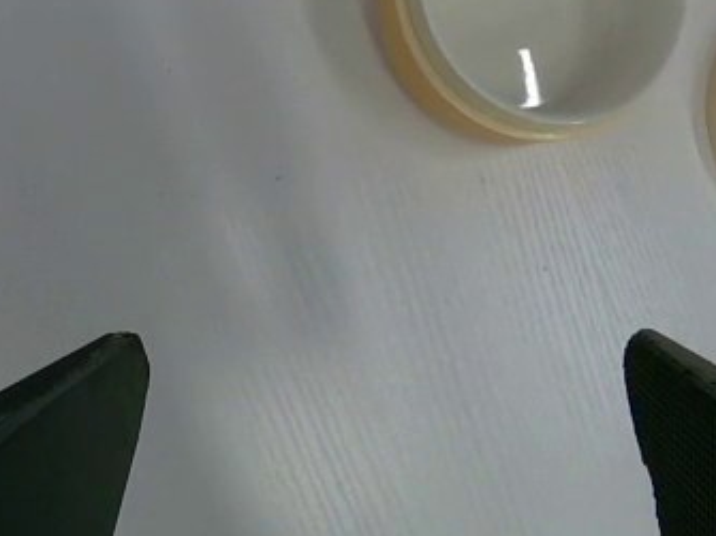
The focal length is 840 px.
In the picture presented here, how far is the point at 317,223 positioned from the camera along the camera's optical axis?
336mm

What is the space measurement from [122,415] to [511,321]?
23.7cm

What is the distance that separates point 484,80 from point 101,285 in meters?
0.17

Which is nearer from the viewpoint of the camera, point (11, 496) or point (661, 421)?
point (11, 496)

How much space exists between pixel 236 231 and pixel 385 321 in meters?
0.07

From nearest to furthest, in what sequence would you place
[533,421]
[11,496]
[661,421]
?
[11,496]
[661,421]
[533,421]

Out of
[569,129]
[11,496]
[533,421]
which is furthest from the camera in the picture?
[533,421]

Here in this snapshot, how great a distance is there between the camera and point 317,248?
336mm

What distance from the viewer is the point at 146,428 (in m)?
0.33

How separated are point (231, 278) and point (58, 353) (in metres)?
0.07

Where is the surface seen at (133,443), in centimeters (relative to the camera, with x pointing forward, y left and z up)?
(14.7, 3.9, -3.1)

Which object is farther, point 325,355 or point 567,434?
point 567,434

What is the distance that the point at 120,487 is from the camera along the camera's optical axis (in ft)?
0.46

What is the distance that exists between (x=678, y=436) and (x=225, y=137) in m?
0.24

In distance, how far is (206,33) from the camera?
0.33 meters

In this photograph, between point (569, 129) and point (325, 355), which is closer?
point (569, 129)

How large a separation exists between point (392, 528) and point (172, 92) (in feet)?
0.64

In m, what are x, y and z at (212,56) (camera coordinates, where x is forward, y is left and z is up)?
(0.325, 0.057, 0.083)

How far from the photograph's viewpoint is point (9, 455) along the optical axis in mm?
99

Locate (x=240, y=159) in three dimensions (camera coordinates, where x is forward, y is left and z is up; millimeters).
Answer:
(329, 46, 43)

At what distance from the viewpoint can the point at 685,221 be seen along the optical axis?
0.37 m

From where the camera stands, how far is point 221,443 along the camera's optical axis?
0.33m

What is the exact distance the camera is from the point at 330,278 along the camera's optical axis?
1.107 feet
